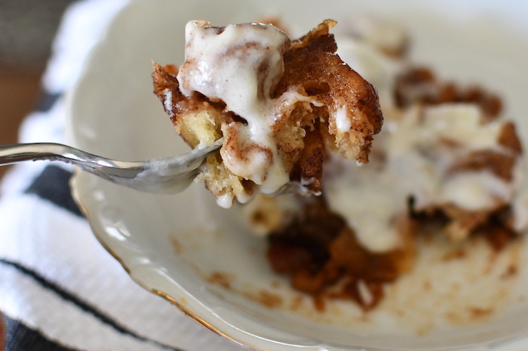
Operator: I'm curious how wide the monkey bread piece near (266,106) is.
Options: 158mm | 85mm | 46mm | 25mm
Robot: 46mm
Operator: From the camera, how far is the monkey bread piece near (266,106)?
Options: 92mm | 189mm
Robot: 189mm
